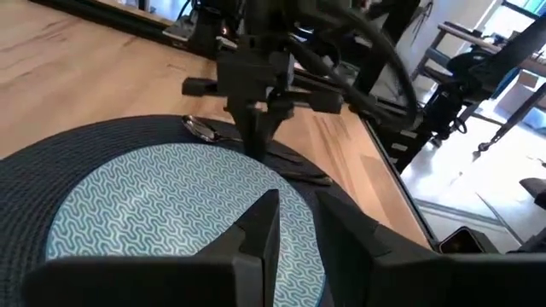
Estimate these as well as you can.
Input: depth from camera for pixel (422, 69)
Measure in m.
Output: 3.3 metres
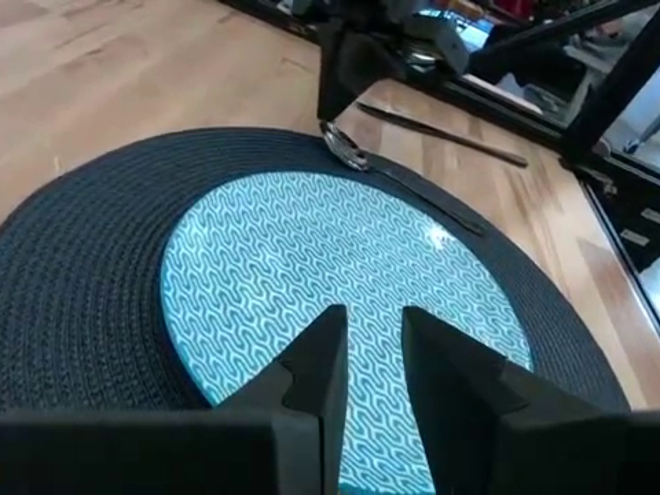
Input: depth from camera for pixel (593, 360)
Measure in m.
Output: 0.3 metres
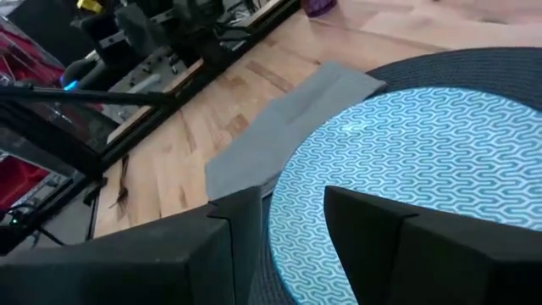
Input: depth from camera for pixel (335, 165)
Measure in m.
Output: 0.3 metres
